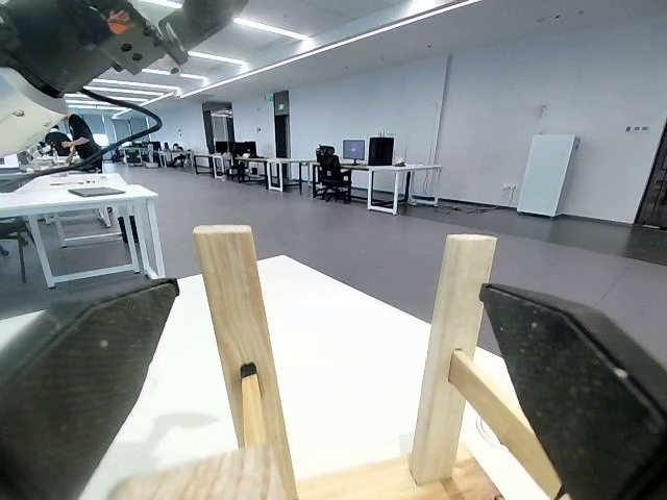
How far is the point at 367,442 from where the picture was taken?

33.5 cm

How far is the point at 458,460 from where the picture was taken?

26.7 cm

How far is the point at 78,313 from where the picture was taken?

6.2 cm

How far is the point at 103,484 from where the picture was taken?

29.0 cm

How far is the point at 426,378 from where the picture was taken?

23.3 cm

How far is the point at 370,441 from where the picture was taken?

33.7 cm

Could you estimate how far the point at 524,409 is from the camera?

7.7 cm

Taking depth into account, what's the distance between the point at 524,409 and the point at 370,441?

30.0 cm

